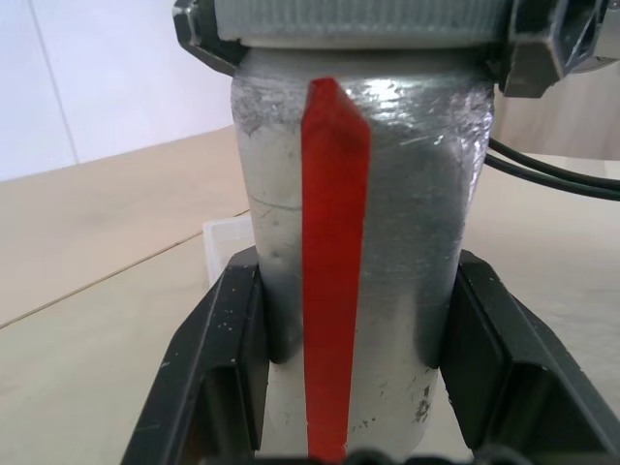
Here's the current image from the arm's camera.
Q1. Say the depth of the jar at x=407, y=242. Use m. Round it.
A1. 0.06 metres

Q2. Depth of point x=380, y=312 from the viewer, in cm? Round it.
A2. 7 centimetres

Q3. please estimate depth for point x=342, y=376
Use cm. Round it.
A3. 7 centimetres

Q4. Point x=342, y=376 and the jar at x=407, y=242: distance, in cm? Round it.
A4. 3 centimetres

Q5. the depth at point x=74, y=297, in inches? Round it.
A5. 11 inches

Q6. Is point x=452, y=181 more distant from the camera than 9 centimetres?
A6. No

